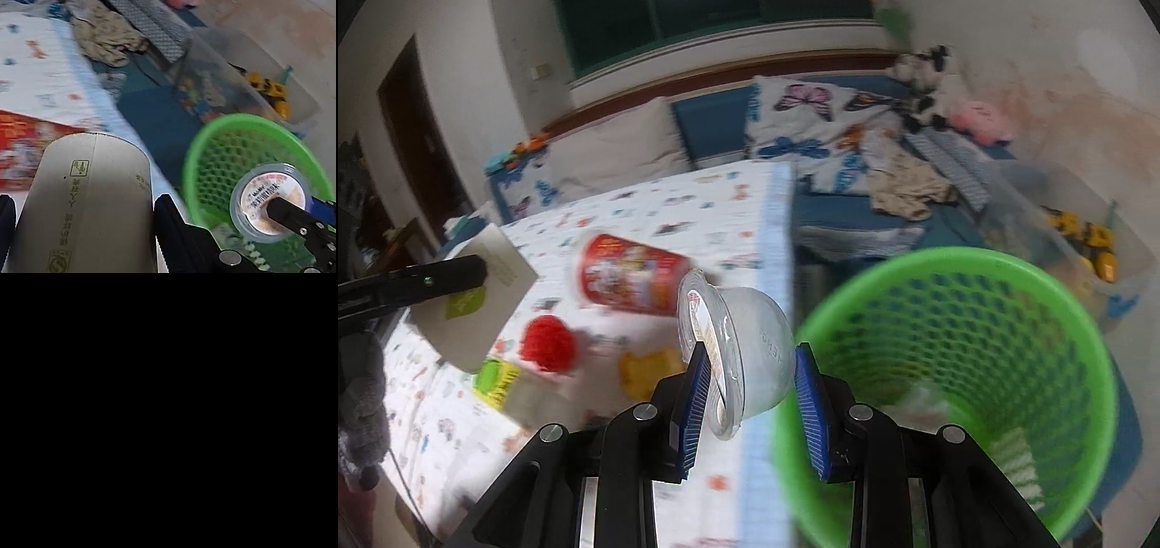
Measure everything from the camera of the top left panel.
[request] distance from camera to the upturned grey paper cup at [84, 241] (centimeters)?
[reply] It's about 9.2 cm away.
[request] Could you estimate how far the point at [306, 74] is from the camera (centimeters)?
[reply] 94.9 cm from the camera.
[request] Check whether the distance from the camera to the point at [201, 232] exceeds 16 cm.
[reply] Nope
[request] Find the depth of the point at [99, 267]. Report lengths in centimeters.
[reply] About 8.8 cm.
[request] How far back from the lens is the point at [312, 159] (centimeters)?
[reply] Somewhere near 45.9 cm.
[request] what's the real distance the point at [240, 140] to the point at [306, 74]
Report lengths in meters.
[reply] About 0.628 m apart.
